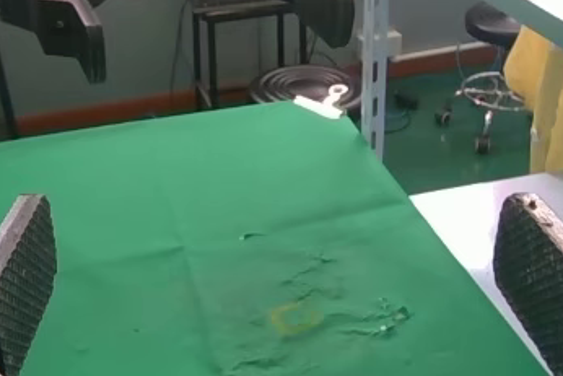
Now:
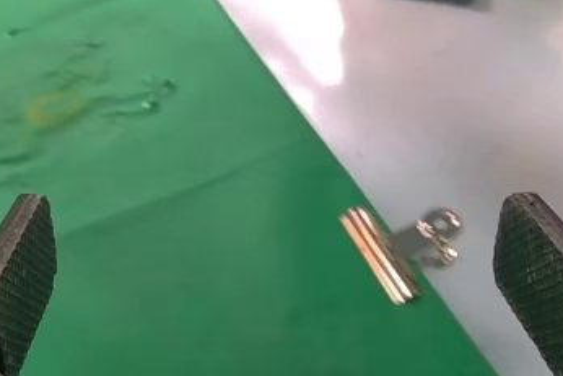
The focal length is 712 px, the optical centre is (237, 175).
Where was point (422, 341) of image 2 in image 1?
out of view
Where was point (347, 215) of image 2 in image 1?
out of view
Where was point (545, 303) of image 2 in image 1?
on the gripper
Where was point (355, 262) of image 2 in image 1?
out of view
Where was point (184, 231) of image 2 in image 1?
out of view
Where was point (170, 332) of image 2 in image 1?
out of view
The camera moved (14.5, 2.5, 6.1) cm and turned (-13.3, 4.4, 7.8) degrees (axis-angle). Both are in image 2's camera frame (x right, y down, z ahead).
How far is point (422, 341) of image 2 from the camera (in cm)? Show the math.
Same point in image 1: out of view, so can't triangulate
Estimated depth ≈ 39.5 cm
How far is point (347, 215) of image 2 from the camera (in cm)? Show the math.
Same point in image 1: out of view, so can't triangulate
Estimated depth ≈ 44.6 cm
